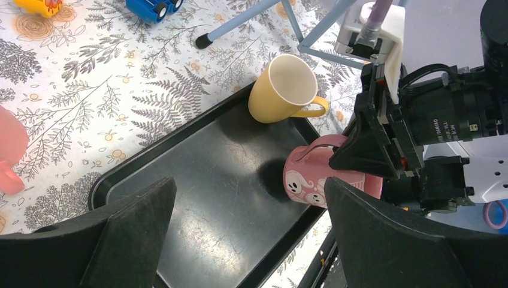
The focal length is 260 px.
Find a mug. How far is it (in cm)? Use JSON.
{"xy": [286, 89], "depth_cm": 42.5}
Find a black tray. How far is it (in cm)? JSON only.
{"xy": [238, 226], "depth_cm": 38.0}
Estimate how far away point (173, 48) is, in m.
0.41
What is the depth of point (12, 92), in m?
0.31
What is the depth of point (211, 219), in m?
0.37
